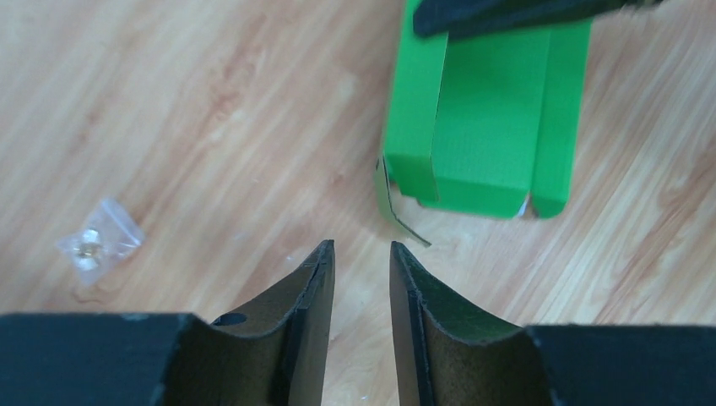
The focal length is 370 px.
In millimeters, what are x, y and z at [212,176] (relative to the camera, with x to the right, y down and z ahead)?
(-109, -22, 262)

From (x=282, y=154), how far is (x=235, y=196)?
0.148ft

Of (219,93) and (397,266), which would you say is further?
(219,93)

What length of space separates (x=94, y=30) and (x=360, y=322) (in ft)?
0.971

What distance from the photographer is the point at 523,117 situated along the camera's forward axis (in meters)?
0.239

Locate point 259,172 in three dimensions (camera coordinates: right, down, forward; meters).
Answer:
(-0.074, -0.024, 0.259)

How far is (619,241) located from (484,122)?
118 mm

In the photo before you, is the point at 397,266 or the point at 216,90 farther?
the point at 216,90

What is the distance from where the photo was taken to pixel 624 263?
0.235m

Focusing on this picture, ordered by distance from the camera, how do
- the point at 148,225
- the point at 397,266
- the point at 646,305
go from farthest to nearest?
the point at 148,225, the point at 646,305, the point at 397,266

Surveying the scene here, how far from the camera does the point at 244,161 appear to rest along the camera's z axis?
260mm

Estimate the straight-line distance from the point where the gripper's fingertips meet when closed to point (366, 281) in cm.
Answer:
10.5

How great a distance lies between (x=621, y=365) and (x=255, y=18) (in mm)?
297

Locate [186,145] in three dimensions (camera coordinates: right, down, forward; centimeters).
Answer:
(-13.0, -4.5, 26.5)

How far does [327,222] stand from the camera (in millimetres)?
253

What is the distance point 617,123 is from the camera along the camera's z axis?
0.790 feet

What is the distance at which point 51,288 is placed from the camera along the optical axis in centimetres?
26.7

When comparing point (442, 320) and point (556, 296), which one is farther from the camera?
point (556, 296)

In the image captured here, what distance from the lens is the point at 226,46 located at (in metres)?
0.266

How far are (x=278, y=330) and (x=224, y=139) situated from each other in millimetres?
228

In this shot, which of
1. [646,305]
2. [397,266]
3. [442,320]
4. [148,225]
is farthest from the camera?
[148,225]

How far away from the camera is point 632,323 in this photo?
233mm

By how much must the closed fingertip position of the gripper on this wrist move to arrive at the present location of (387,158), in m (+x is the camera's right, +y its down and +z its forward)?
(0.012, -0.040, 0.022)

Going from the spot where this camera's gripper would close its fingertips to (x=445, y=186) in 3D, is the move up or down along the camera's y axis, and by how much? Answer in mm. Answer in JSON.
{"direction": "up", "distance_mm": 30}

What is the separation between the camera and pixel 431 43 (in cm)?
16.4

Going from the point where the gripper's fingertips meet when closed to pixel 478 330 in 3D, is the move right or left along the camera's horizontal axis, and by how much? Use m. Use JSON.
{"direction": "right", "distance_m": 0.023}

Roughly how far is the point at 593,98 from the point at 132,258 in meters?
0.342
